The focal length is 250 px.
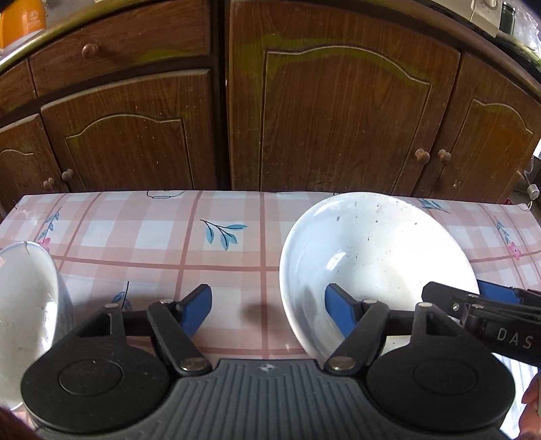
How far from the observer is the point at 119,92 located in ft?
1.04

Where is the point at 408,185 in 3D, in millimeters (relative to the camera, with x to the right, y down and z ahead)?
(285, -92, 453)

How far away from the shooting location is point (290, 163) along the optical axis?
0.42 metres

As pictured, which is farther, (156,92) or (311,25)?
(156,92)

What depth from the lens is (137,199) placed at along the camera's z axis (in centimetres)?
24.9

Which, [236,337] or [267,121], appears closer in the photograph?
[236,337]

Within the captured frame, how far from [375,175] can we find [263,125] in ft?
0.74

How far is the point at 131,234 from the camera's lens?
21.8 centimetres

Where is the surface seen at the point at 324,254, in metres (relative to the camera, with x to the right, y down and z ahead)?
(0.039, 0.017, 0.176)

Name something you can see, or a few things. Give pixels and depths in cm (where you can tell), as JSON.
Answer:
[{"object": "pink checked tablecloth", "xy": [230, 257], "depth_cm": 20.9}, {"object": "large white bowl", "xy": [372, 257], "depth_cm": 19.7}, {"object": "small white bowl", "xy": [24, 315]}]

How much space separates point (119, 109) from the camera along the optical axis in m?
0.34

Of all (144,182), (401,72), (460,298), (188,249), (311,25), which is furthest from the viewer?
(144,182)

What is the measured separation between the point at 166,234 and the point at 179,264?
1.48 inches

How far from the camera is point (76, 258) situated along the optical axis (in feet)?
0.64

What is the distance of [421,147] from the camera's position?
38.5 centimetres

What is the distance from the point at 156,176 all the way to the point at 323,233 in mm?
392

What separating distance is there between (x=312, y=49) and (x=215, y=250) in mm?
297

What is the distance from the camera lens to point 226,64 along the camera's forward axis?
0.31 m
